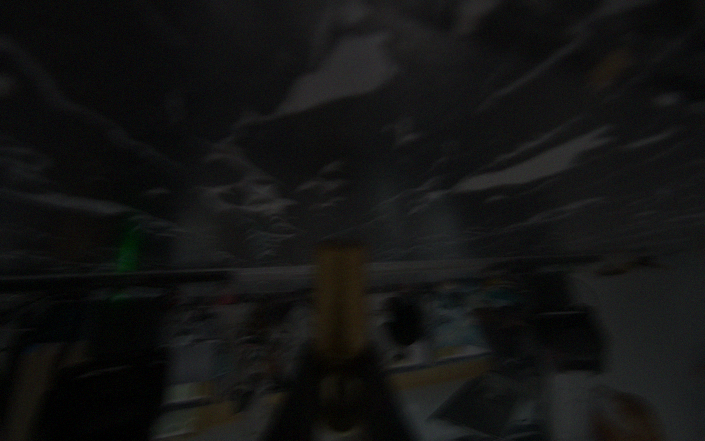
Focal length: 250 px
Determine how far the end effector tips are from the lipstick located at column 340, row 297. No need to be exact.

Roughly 3 cm

